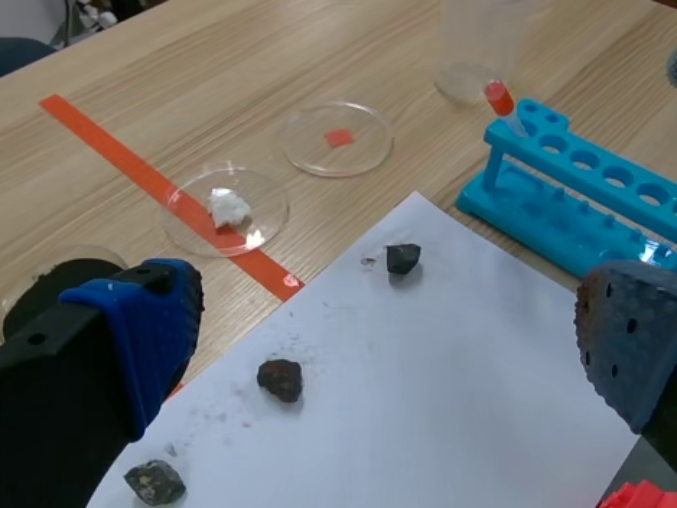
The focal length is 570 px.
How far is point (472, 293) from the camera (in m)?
0.38
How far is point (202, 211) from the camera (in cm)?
42.1
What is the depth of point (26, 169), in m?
0.45
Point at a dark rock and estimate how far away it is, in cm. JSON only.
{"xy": [158, 485], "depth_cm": 28.1}
